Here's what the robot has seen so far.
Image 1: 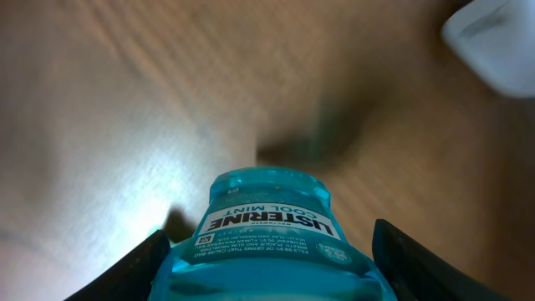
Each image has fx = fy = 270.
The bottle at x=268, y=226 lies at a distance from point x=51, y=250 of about 27.4 cm.
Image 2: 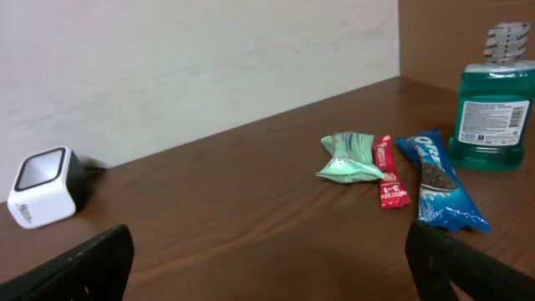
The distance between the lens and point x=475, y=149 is 34.0 cm.
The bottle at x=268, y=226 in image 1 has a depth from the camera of 8.7 cm.
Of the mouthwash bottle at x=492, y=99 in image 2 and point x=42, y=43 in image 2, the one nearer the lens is the mouthwash bottle at x=492, y=99 in image 2.
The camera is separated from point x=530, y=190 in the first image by 23.2 cm.
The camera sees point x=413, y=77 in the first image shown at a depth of 22.3 cm.
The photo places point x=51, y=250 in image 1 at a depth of 25.5 cm.
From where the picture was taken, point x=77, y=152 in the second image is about 55.7 cm away.
